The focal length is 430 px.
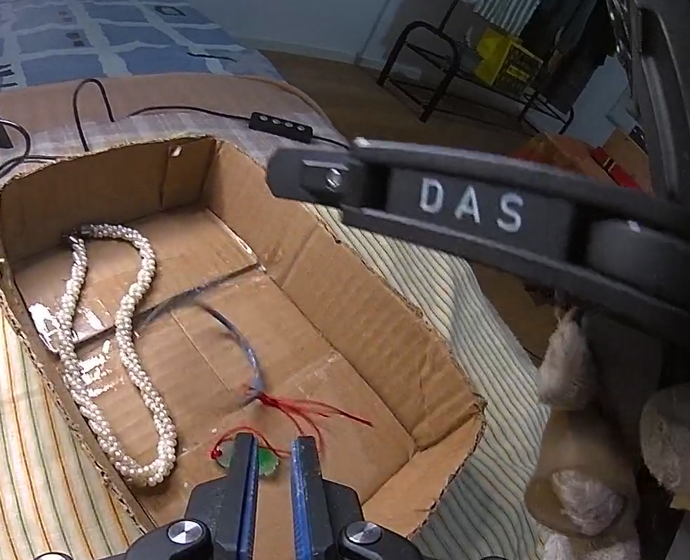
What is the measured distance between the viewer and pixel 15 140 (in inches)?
11.71

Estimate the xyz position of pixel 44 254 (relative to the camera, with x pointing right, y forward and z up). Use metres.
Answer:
(-0.185, 0.225, 0.022)

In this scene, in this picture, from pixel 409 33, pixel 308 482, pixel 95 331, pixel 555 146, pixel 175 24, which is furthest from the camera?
pixel 409 33

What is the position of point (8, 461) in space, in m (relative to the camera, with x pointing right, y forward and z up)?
(-0.159, 0.147, -0.083)

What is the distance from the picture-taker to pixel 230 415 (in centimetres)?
21.4

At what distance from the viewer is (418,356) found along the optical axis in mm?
245

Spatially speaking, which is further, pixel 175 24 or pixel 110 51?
pixel 175 24

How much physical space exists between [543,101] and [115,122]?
119.09 inches

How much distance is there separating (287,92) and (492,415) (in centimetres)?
47.8

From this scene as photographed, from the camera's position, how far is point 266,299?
0.281 metres

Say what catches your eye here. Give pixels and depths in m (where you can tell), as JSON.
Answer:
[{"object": "green pendant", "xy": [270, 464], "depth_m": 0.201}, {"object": "white pearl necklace", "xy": [125, 329]}, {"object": "cardboard box", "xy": [130, 189], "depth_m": 0.261}]

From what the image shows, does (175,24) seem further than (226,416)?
Yes

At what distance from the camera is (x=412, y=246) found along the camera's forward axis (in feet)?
1.306

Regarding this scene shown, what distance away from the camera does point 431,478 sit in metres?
0.194

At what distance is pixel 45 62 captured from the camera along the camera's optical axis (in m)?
0.437

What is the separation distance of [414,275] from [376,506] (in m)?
0.210

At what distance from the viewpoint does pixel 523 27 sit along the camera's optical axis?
1.776 metres

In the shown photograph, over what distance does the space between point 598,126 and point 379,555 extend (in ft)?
11.248
